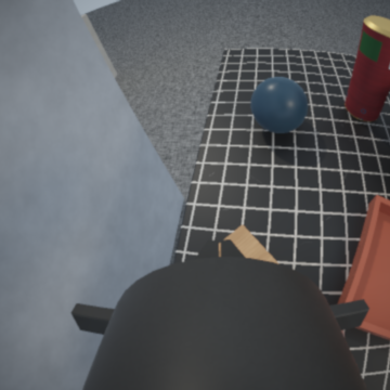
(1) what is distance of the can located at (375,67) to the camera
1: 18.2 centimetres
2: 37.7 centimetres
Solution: 1: 18.2 centimetres
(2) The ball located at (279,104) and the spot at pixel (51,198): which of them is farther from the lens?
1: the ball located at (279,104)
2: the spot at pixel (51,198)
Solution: 2: the spot at pixel (51,198)
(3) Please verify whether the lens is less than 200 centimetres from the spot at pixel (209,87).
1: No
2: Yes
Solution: 2: Yes
